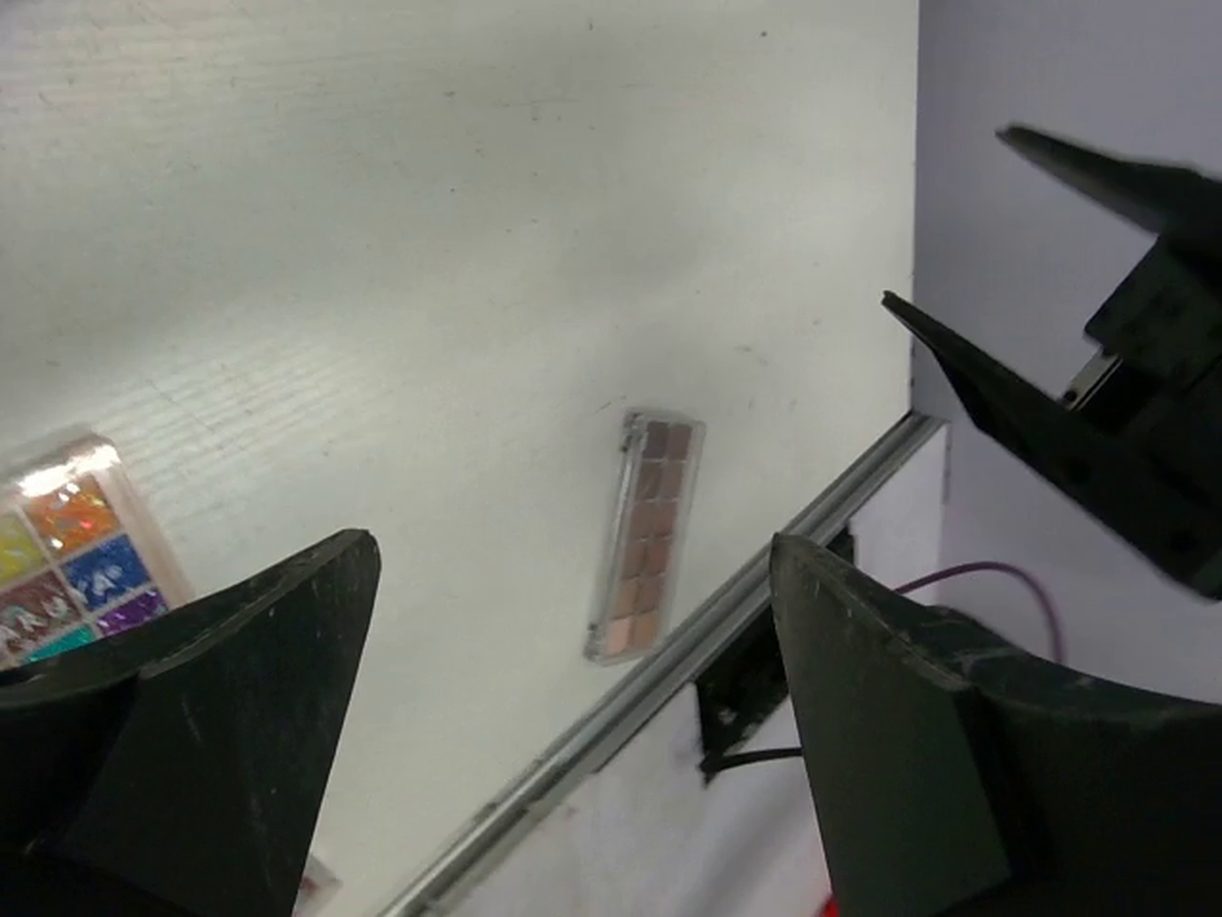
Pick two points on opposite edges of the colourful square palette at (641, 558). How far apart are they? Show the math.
Physical span ≈ 13.5 cm
Opposite edges: (625, 658), (666, 413)
Span in pixels = √((666 - 625)² + (658 - 413)²) = 248 px
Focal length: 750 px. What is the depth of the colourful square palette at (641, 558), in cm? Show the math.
Distance = focal length · physical span / span in pixels = 750 · 13.5 / 248 = 40.8 cm
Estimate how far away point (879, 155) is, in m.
0.501
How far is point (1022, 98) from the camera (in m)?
0.535
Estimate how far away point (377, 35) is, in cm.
23.7
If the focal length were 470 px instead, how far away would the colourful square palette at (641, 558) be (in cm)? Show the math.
Distance = focal length · physical span / span in pixels = 470 · 13.5 / 248 = 25.6 cm
